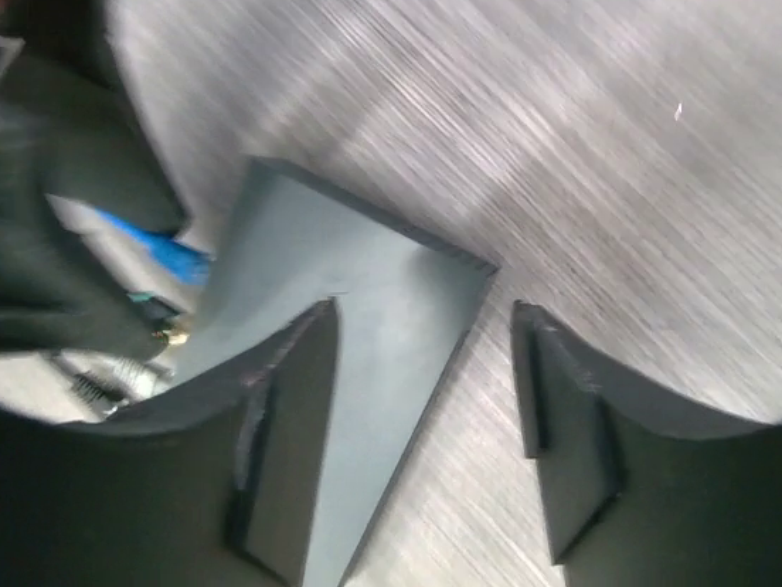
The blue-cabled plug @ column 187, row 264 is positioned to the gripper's left.
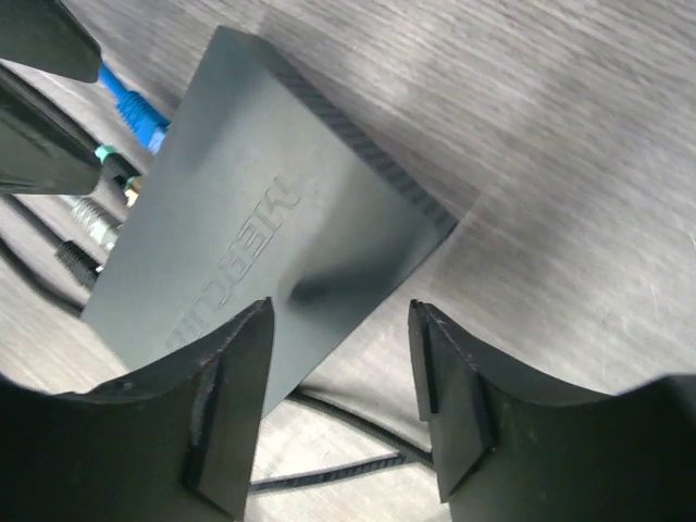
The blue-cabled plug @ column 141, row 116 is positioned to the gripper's left.
